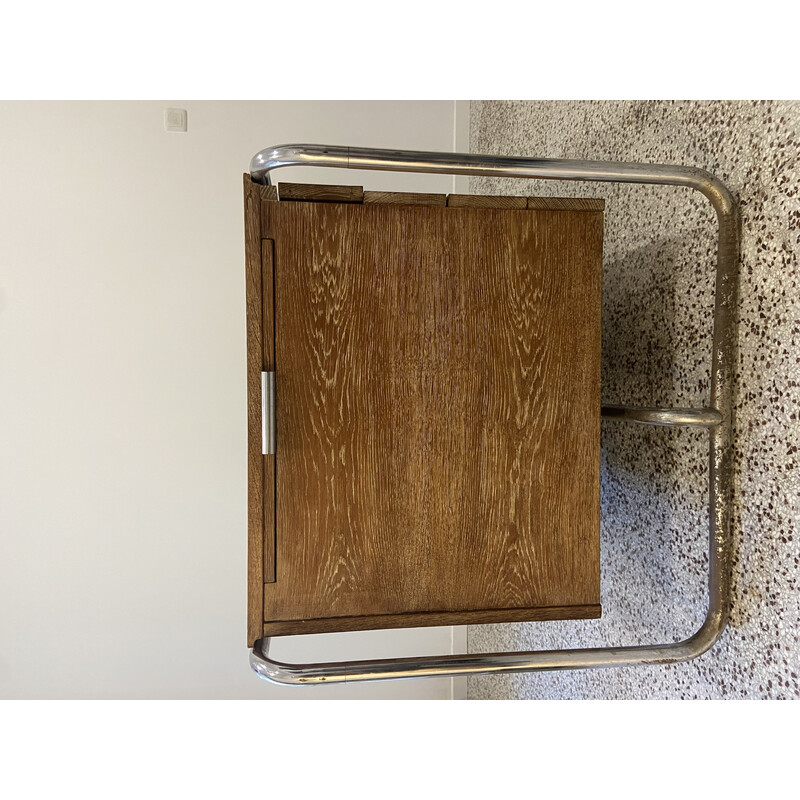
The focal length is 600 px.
Find the distance between the wooden edge trim seen at (252, 405) and the camera. (in inches) Roughly is fine. Reply in plain English. Relative to the camera, the wooden edge trim seen at (252, 405) sits at a depth of 26 inches.
What length does the wooden edge trim seen at (252, 405) have, in inches? Roughly is fine. Reply in plain English. The longest side of the wooden edge trim seen at (252, 405) is approximately 20 inches.
